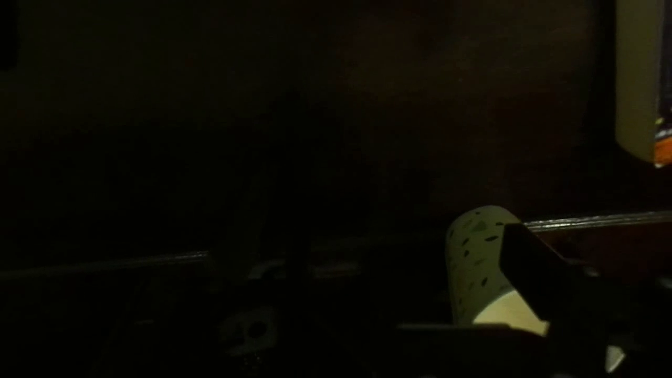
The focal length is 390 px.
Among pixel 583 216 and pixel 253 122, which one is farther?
pixel 583 216

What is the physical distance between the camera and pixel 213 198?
29.0 centimetres

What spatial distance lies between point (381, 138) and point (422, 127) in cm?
2.7

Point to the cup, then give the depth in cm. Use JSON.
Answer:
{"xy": [474, 256], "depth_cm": 24.5}

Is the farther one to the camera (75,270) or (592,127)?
(75,270)

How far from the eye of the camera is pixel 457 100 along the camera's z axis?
0.780 ft

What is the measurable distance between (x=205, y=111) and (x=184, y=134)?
0.024 meters

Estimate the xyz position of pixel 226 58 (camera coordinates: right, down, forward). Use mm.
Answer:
(-65, -77, 224)

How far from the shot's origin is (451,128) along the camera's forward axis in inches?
9.85

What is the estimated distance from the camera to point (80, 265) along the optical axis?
0.334m

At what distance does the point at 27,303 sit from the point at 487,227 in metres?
0.402

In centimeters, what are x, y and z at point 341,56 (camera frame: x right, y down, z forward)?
(0.2, -7.8, 22.2)

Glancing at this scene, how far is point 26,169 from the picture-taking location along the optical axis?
27.4 centimetres

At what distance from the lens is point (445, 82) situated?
231 millimetres

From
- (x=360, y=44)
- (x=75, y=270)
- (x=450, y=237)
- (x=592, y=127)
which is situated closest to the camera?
(x=360, y=44)

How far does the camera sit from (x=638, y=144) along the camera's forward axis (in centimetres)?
23.1

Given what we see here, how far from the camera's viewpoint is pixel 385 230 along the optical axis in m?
0.308

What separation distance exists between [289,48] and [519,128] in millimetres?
154
